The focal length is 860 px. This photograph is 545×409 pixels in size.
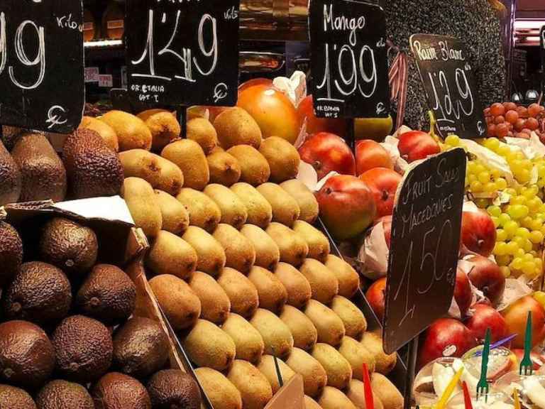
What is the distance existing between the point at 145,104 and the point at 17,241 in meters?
0.75

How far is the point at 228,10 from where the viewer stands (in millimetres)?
2256

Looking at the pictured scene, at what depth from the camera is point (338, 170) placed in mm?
2645

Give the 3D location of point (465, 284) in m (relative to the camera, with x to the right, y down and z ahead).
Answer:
(0.56, 0.23, 2.47)

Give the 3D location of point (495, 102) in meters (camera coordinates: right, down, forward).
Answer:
(1.15, -0.53, 4.42)

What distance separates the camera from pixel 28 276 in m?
1.47

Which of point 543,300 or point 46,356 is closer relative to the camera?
point 46,356

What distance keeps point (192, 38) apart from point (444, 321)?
3.45 ft

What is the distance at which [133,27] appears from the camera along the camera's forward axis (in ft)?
6.80

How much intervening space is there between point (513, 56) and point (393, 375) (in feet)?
17.1

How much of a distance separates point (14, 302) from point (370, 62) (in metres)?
1.71

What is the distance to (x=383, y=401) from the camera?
2.18 metres

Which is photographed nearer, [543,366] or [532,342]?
[543,366]

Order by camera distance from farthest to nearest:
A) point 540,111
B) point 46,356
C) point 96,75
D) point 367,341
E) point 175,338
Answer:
point 96,75, point 540,111, point 367,341, point 175,338, point 46,356

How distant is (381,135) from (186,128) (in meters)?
1.11

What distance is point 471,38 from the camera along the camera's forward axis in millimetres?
4048

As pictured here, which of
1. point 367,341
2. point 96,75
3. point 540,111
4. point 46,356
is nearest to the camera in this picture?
point 46,356

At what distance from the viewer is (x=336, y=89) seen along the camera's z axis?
8.87 ft

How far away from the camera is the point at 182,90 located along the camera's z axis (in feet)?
7.14

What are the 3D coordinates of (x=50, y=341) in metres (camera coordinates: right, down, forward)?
(-0.38, 0.24, 1.48)

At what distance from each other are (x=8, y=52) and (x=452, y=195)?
3.31 ft

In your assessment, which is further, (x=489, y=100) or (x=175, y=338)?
(x=489, y=100)

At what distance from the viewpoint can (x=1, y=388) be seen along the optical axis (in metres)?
1.35
